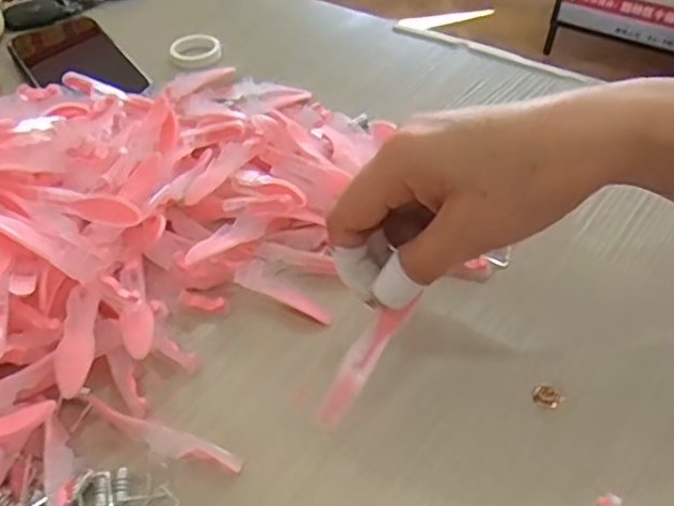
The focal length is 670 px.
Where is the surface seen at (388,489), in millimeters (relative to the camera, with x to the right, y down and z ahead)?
(21, 96, 276)

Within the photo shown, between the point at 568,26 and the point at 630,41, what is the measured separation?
0.546 feet

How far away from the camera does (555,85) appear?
495 mm

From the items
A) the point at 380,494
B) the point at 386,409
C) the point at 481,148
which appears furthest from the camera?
the point at 386,409

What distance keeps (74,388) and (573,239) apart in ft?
0.872

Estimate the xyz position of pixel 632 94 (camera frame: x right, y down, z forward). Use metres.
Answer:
(0.108, -0.058, 0.247)

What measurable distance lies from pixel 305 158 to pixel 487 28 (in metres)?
1.917

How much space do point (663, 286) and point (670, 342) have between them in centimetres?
3.5

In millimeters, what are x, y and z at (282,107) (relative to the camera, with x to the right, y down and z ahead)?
(-38, -101, 468)

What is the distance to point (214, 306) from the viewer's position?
349 mm

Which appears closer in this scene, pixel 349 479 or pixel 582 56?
pixel 349 479

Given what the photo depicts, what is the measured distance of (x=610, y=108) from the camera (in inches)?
9.67

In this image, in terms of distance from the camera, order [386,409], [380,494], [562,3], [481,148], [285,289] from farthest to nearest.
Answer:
[562,3]
[285,289]
[386,409]
[380,494]
[481,148]

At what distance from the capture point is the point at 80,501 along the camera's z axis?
0.278 meters

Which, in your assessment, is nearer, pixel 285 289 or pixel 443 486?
pixel 443 486

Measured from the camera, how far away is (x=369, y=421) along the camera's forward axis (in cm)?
29.7

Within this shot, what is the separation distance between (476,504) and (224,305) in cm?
15.8

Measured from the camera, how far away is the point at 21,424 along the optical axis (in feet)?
0.912

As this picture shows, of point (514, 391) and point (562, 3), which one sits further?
point (562, 3)

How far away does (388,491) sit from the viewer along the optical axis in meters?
0.275

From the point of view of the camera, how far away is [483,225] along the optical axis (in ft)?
0.827

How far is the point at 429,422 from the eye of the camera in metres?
0.301

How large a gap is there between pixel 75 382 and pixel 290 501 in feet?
0.346
